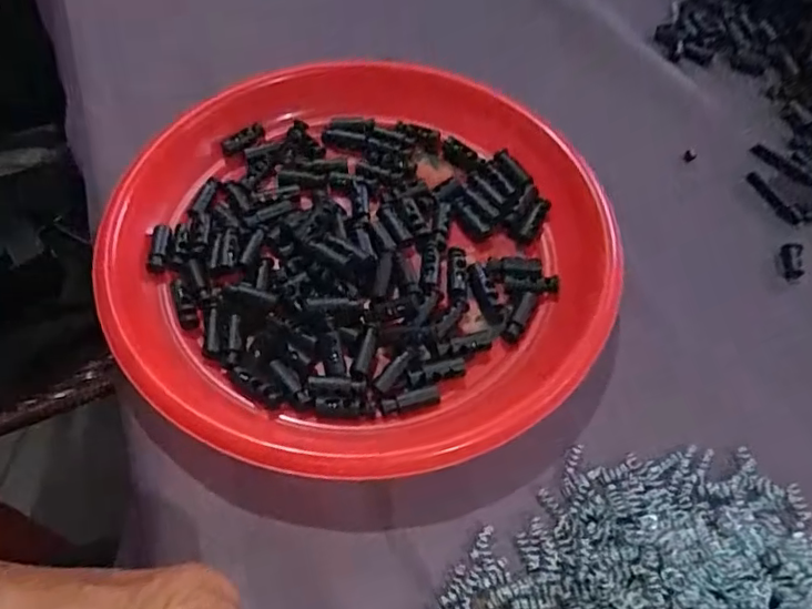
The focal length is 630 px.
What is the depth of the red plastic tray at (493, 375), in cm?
29.4
